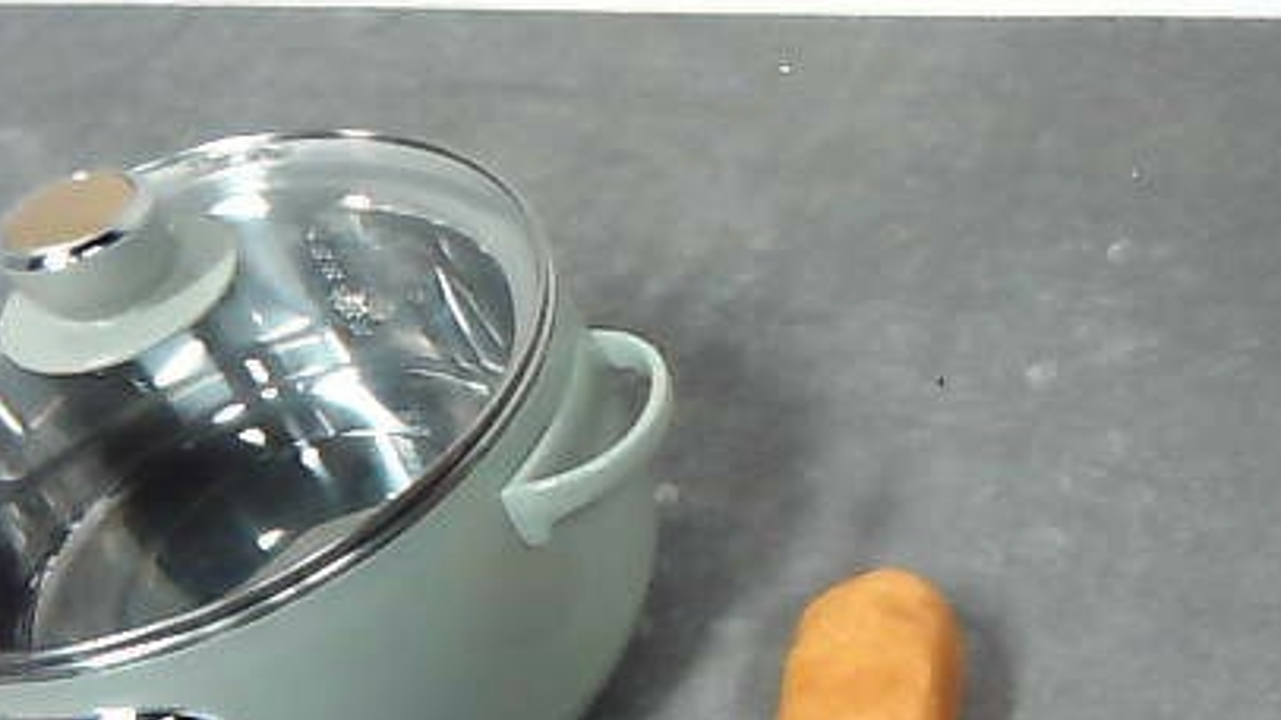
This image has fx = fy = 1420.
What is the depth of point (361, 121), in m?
0.786
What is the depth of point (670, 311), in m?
0.640
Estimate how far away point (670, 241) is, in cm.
67.4
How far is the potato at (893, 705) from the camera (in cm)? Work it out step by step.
Real size: about 5.6 cm
Edge pixels: (779, 690), (961, 714)
Size in pixels = sqrt((961 - 779)^2 + (714 - 690)^2) = 184 px
Depth = focal length * real size / size in pixels = 1420 * 5.6 / 184 = 43.2 cm
